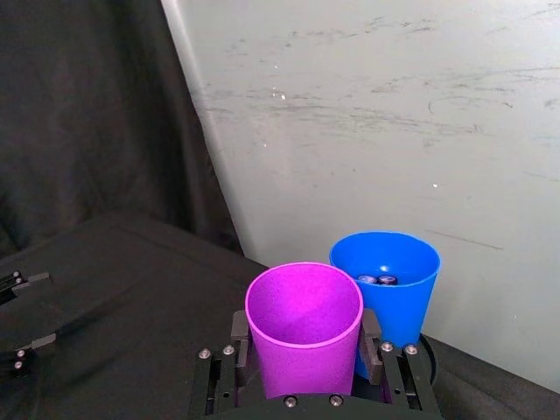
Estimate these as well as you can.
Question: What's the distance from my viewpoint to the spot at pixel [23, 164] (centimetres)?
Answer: 67.1 cm

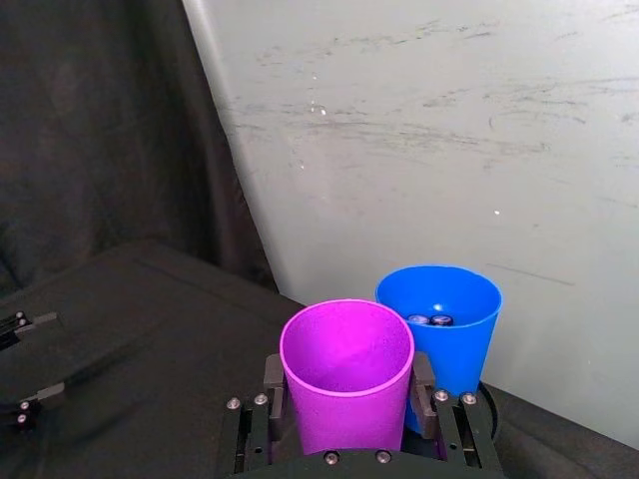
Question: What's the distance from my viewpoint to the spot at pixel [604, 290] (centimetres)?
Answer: 50.4 cm

